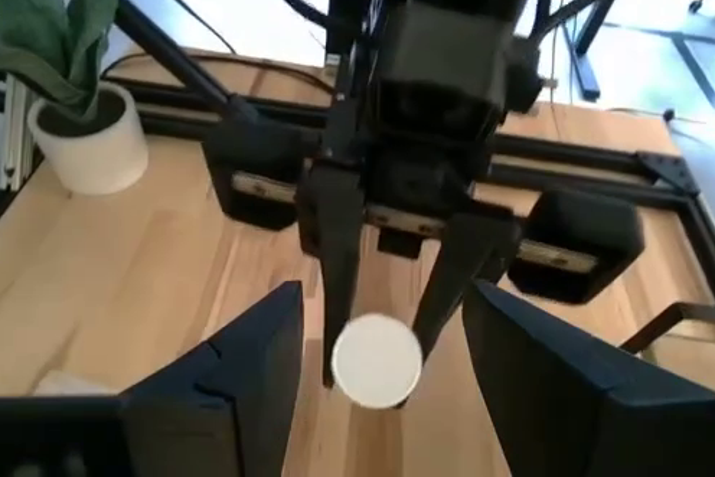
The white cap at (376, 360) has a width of 2.5 cm.
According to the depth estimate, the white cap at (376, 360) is 13.3 cm from the camera.
